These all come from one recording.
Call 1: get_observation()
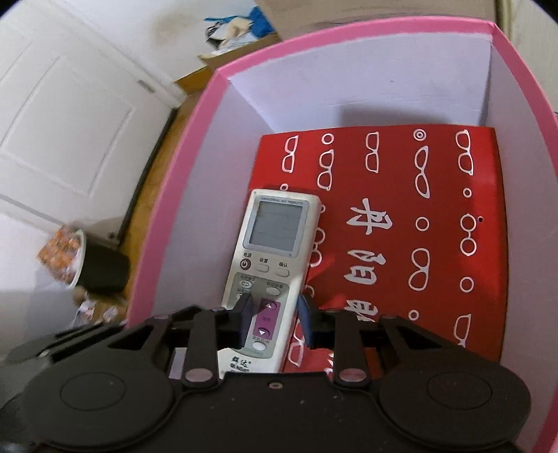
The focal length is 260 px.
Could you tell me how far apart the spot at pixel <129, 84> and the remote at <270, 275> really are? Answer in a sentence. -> The segment joining the spot at pixel <129, 84> and the remote at <270, 275> has a length of 1321 mm.
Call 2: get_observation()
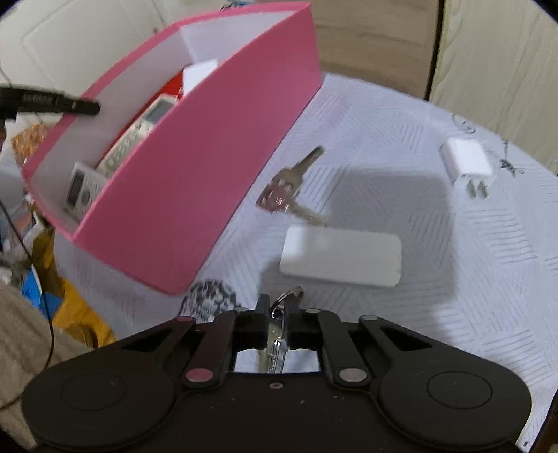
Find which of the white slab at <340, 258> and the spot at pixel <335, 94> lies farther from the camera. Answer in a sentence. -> Of the white slab at <340, 258> and the spot at pixel <335, 94>, the camera is farther from the spot at pixel <335, 94>.
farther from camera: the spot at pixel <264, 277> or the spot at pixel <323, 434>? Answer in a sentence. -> Given the spot at pixel <264, 277> and the spot at pixel <323, 434>, the farther one from the lens is the spot at pixel <264, 277>.
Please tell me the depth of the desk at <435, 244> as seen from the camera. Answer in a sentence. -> In camera coordinates, the desk at <435, 244> has a depth of 169 mm.
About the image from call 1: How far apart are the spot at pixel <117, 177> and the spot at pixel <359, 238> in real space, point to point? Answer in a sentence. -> A string stretched from the spot at pixel <117, 177> to the spot at pixel <359, 238> would measure 1192 mm.
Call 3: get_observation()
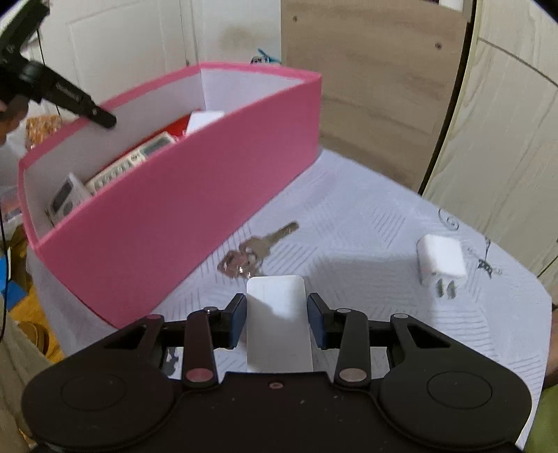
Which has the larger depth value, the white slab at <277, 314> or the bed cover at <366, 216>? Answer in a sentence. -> Out of the white slab at <277, 314> and the bed cover at <366, 216>, the one further from the camera is the bed cover.
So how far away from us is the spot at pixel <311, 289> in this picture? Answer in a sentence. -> In this image, the depth of the spot at pixel <311, 289> is roughly 198 mm.
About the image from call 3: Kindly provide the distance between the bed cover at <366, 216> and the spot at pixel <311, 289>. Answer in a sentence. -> Measured point to point, the bed cover at <366, 216> and the spot at pixel <311, 289> are 100 mm apart.
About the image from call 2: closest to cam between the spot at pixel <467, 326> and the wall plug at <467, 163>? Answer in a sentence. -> Of the spot at pixel <467, 326> and the wall plug at <467, 163>, nearest the camera position is the spot at pixel <467, 326>.
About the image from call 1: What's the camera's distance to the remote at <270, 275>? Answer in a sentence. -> From the lens, the remote at <270, 275> is about 174 mm away.
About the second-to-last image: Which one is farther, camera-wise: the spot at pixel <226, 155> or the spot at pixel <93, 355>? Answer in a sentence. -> Between the spot at pixel <226, 155> and the spot at pixel <93, 355>, the more distant from the lens is the spot at pixel <226, 155>.
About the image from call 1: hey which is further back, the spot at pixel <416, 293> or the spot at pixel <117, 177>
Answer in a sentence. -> For the spot at pixel <416, 293> versus the spot at pixel <117, 177>, the deeper object is the spot at pixel <117, 177>.
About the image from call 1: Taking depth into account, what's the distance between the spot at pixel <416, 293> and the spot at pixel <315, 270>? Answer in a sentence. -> The spot at pixel <416, 293> and the spot at pixel <315, 270> are 72 mm apart.
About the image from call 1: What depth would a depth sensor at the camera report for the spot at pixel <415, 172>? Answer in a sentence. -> The z-distance from the camera to the spot at pixel <415, 172> is 164 mm.
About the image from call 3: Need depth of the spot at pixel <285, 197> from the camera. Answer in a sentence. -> The distance between the lens and the spot at pixel <285, 197> is 265 mm.
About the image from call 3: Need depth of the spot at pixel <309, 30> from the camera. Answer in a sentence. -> Relative to the camera, the spot at pixel <309, 30> sits at a depth of 477 mm.
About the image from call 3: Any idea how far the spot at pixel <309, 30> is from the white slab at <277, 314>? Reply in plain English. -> Straight-line distance, the spot at pixel <309, 30> to the white slab at <277, 314>: 665 mm.
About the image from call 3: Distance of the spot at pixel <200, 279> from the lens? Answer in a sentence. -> In camera coordinates, the spot at pixel <200, 279> has a depth of 203 mm.
